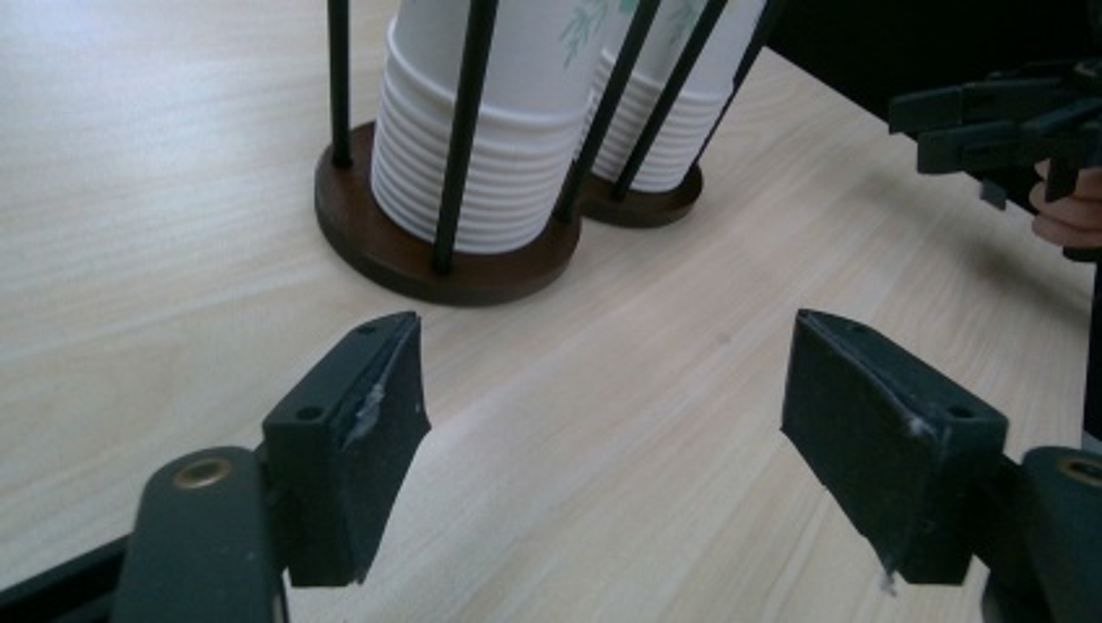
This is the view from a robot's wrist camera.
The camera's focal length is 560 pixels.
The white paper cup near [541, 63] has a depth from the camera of 6.3 inches.
